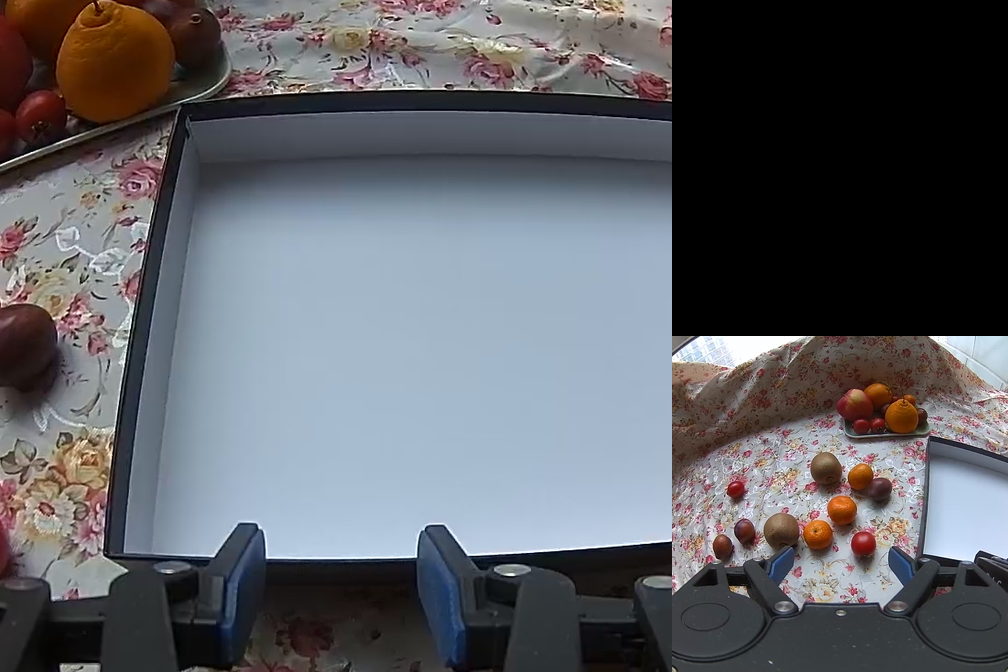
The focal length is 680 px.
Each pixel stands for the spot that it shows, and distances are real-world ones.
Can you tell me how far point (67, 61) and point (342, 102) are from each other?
0.15m

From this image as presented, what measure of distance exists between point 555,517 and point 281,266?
15.8 cm

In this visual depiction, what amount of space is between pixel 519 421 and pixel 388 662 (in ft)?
0.34

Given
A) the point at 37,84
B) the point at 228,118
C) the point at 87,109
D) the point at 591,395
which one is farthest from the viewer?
the point at 37,84

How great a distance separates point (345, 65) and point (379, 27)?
4.6 centimetres

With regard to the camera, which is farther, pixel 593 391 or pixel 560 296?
pixel 560 296

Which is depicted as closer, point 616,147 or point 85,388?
point 85,388

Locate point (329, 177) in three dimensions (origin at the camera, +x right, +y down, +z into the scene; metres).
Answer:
(-0.003, -0.078, 0.329)

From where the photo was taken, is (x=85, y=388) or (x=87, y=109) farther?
(x=87, y=109)

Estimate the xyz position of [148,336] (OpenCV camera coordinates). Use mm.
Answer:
(-71, 0, 253)

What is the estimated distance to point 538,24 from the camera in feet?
1.27

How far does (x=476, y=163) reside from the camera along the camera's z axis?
32.8 centimetres

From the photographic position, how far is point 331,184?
1.071 feet

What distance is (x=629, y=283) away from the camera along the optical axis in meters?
0.29

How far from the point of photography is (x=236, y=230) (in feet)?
1.04

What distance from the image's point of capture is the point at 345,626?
0.23 meters

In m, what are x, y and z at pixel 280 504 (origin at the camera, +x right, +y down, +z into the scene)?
(-0.021, 0.062, 0.248)

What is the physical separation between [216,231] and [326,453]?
0.12 metres

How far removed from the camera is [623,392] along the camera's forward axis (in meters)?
0.26

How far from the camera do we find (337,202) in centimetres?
32.0

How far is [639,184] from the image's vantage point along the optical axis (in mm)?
318

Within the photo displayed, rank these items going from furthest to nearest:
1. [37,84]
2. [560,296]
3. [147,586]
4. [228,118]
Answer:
[37,84] > [228,118] > [560,296] > [147,586]

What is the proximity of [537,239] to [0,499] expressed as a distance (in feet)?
0.86
